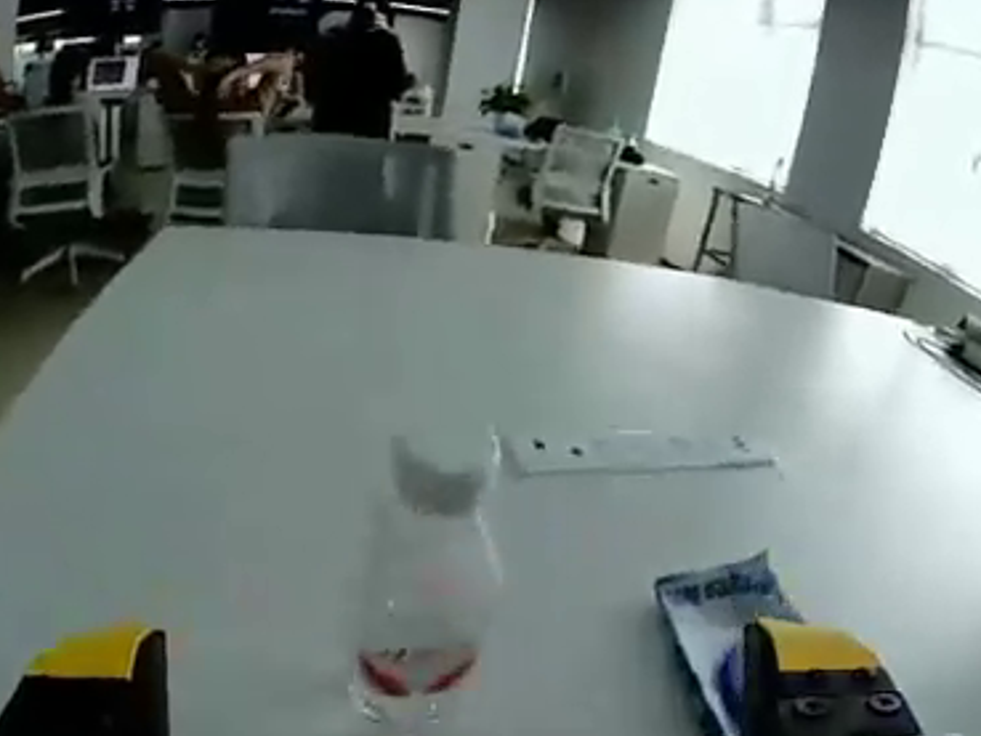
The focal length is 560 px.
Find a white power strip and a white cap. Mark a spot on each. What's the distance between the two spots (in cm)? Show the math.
White power strip: pixel (626, 447), depth: about 49.2 cm
White cap: pixel (442, 471), depth: about 15.7 cm
Difference in the image plane: about 16.1 cm
Depth difference = 49.2 - 15.7 = 33.5 cm
Straight-line distance = sqrt(difference in the image plane^2 + depth difference^2) = sqrt(16.1^2 + 33.5^2) = 37.2 cm
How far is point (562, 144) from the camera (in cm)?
299.6
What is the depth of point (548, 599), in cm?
33.3
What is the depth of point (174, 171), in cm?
216.4
